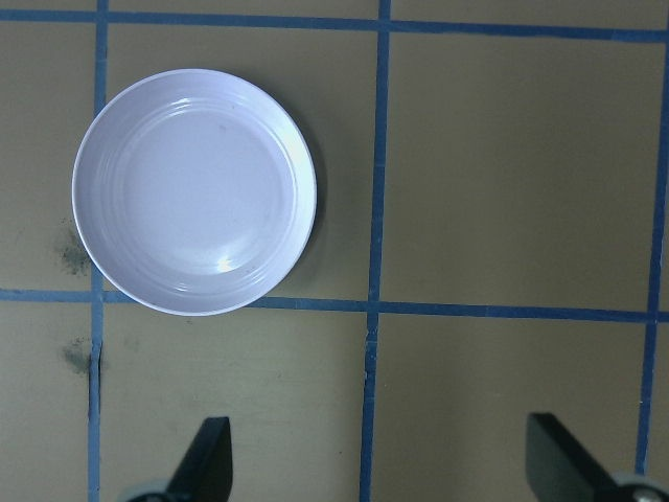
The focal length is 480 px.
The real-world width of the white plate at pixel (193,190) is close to 195 mm.
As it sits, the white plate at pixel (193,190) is 23 mm tall.
